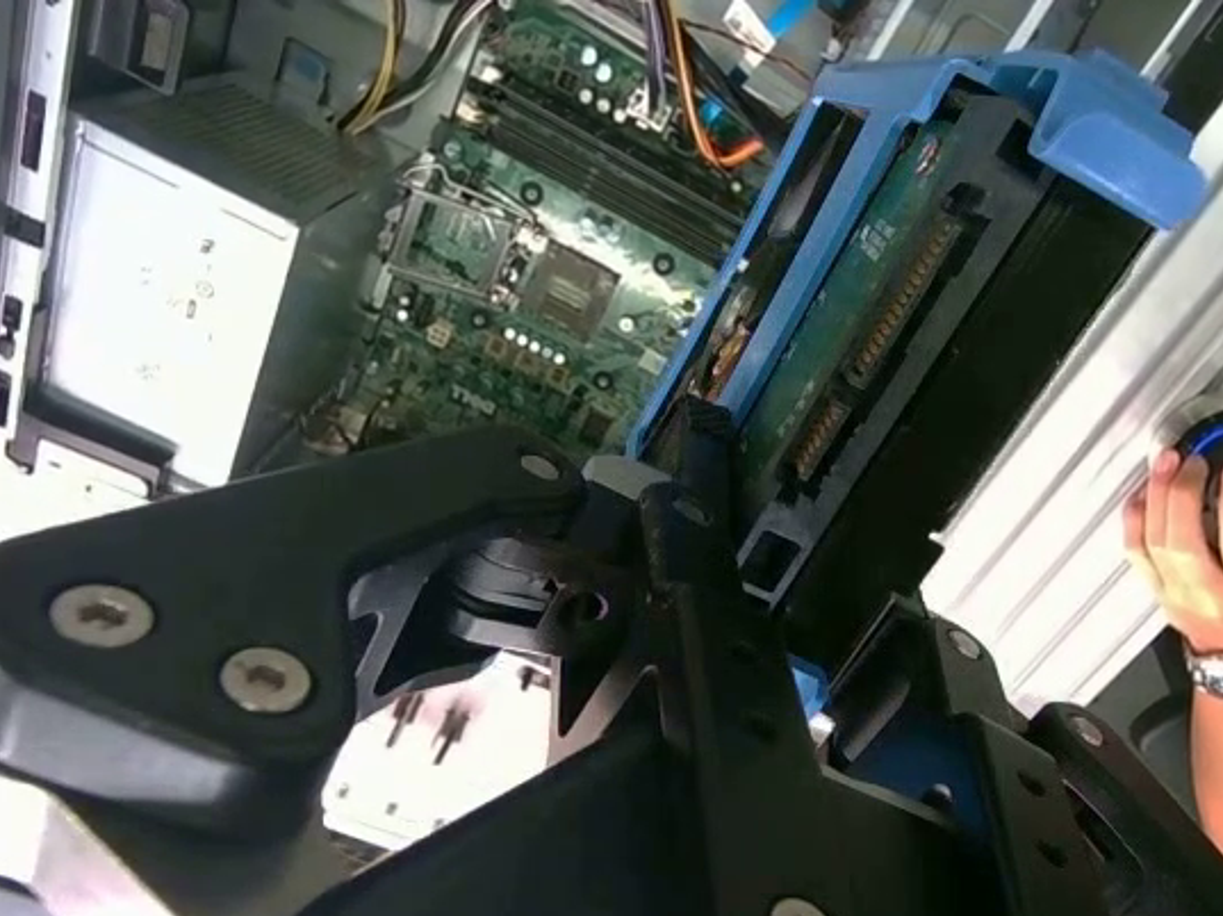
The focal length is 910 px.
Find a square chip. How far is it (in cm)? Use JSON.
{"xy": [568, 290], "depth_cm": 48.0}
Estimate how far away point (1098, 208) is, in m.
0.109
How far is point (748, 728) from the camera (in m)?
0.082
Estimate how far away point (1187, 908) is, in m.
0.097
